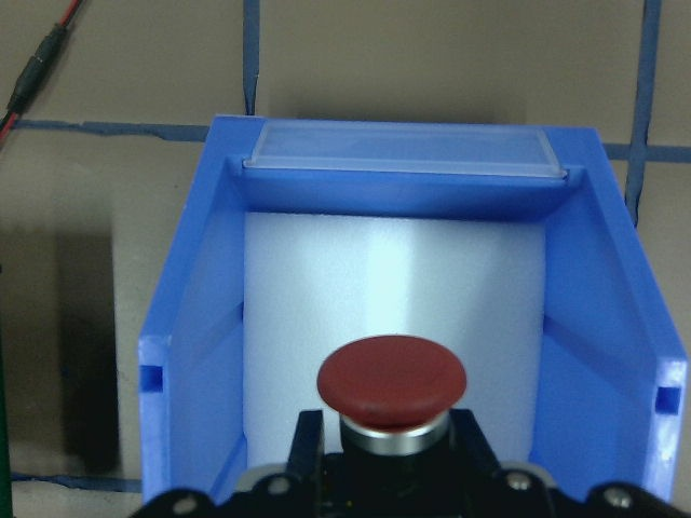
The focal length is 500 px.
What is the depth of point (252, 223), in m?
0.286
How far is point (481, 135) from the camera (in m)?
0.256
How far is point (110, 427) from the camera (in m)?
0.337
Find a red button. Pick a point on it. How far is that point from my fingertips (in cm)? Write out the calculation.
Where the fingertips would meet: pixel (384, 439), depth ≈ 16.0 cm
Red button: pixel (392, 382), depth ≈ 13.6 cm
Ahead = object depth - fingertip depth = 13.6 - 16.0 = -2.4 cm
Right of the fingertips ≈ 0.0 cm
Down from the fingertips ≈ -2.4 cm
Straight-line distance = sqrt(ahead^2 + right^2 + down^2) = sqrt((-2.4)^2 + 0.0^2 + (-2.4)^2) = 3.4 cm
